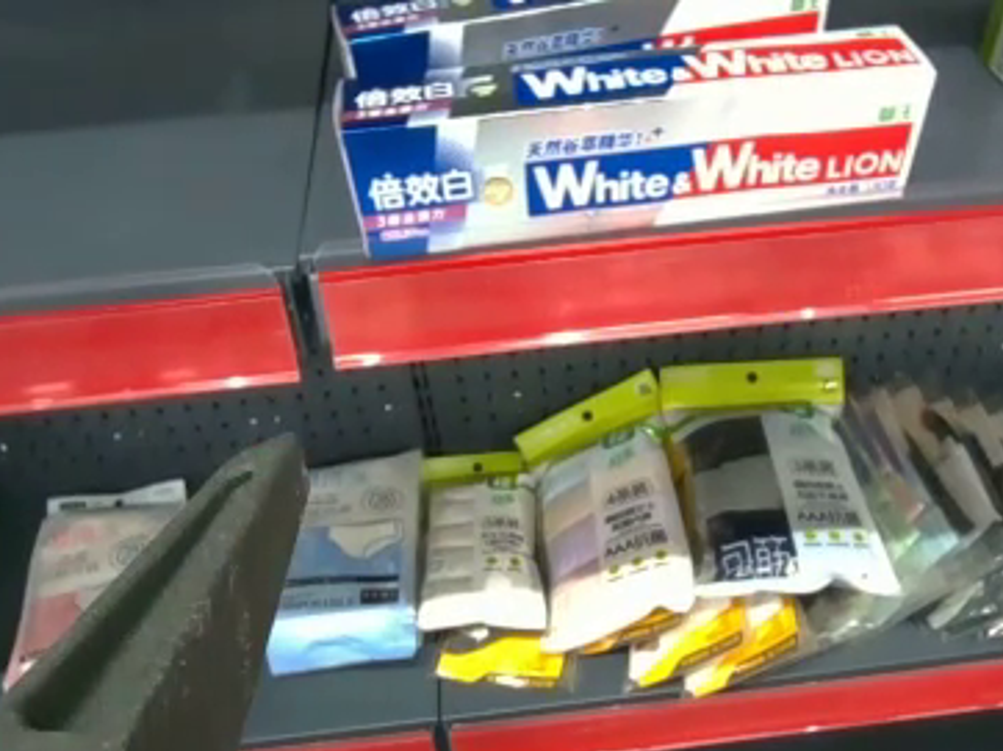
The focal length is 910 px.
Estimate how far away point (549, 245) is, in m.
0.37
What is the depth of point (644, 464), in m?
0.72
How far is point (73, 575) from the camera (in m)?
0.73
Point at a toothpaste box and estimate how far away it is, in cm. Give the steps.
Location: (644, 139)
Endpoints: (350, 172), (923, 113)
Size in pixels = √((923 − 350)² + (172 − 113)²) = 576 px
Actual size ≈ 22.3 cm
Depth = focal length × actual size / size in pixels = 910 × 22.3 / 576 = 35.2 cm
